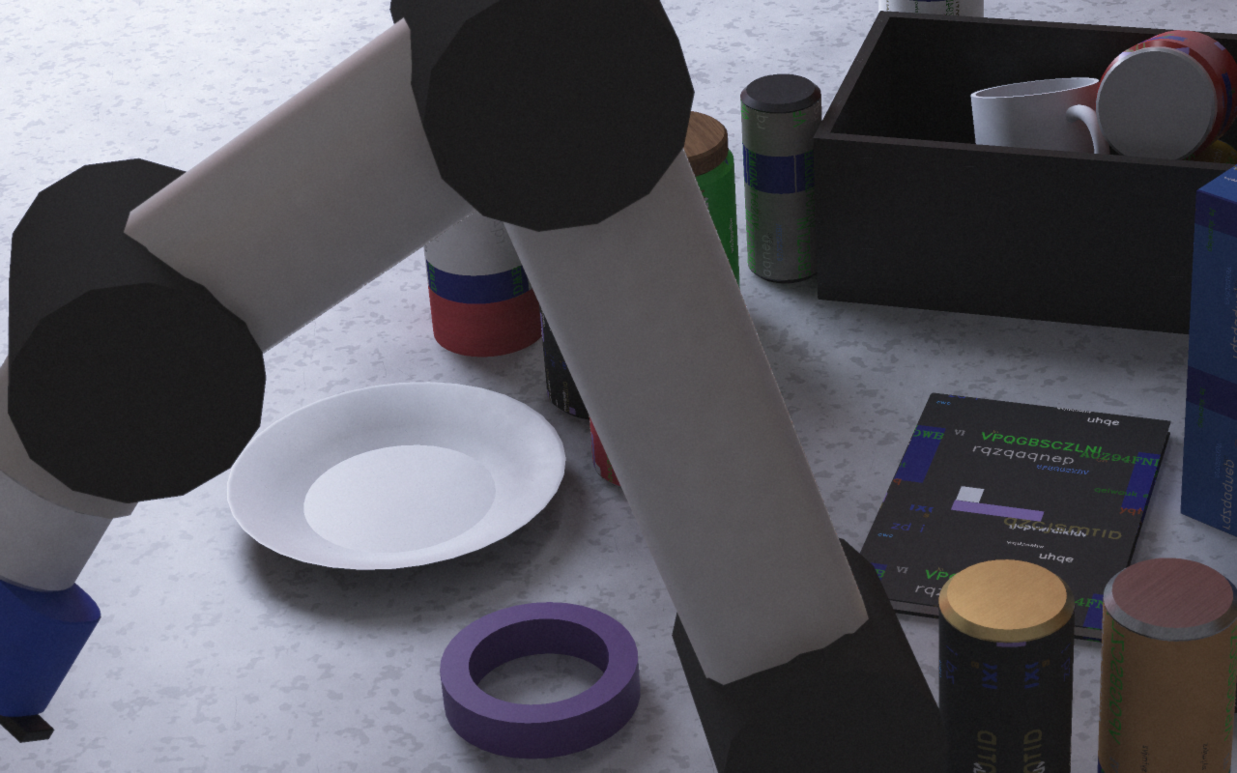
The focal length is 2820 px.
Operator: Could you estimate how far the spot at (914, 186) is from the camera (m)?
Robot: 1.81 m
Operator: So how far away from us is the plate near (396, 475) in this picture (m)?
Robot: 1.72 m
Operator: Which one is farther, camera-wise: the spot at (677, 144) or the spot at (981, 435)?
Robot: The spot at (981, 435)
